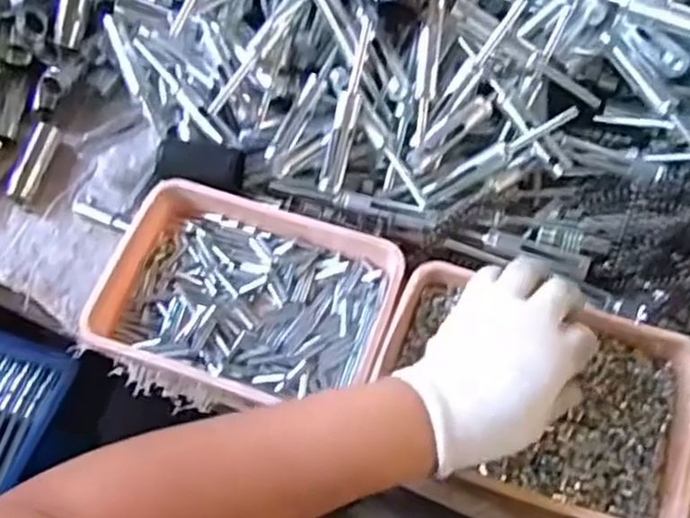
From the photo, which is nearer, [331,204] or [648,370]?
[648,370]

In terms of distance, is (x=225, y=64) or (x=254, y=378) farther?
(x=225, y=64)

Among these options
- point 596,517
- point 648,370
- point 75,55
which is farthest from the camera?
point 75,55

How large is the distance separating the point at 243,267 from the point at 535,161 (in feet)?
0.777

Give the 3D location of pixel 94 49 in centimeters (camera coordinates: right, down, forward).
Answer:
(-21.4, -17.8, 61.4)

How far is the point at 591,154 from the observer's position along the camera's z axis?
21.87 inches

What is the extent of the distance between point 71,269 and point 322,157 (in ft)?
0.696

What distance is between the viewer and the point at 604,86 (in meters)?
0.608

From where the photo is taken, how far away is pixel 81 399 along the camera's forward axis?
2.197 feet

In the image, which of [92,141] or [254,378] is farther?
[92,141]

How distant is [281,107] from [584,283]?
271 millimetres

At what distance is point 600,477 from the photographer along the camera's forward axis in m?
0.452

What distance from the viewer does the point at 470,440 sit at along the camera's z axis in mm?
395

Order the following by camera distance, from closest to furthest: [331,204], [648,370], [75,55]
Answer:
[648,370]
[331,204]
[75,55]

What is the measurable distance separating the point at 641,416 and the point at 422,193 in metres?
0.216

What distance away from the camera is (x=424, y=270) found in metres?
0.504

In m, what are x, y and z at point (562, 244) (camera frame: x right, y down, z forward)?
(0.160, -0.011, 0.528)

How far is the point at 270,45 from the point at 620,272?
1.037 feet

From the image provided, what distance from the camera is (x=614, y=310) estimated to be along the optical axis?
1.686 ft

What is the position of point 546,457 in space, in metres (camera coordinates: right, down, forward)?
(0.129, 0.126, 0.458)

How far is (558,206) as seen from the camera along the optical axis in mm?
563

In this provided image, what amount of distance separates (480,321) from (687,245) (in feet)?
0.603

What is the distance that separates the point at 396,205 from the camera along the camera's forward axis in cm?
54.2
